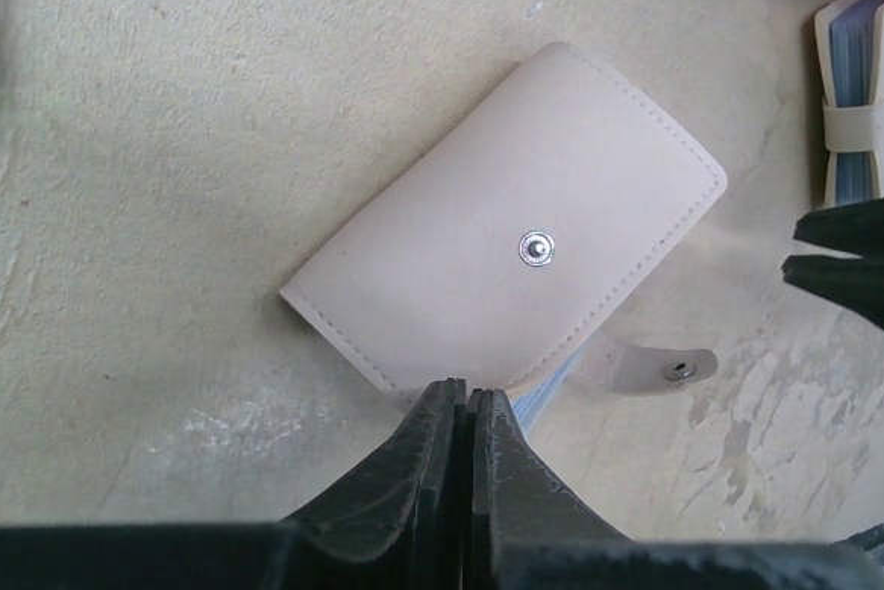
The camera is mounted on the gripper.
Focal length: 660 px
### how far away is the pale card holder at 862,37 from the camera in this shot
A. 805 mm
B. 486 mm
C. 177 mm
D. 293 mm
D. 293 mm

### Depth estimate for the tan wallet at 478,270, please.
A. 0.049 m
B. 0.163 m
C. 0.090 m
B. 0.163 m

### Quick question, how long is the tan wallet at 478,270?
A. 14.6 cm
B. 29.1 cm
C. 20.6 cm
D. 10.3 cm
D. 10.3 cm

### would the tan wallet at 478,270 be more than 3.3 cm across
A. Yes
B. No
A. Yes

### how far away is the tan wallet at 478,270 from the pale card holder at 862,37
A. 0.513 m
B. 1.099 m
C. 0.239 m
C. 0.239 m

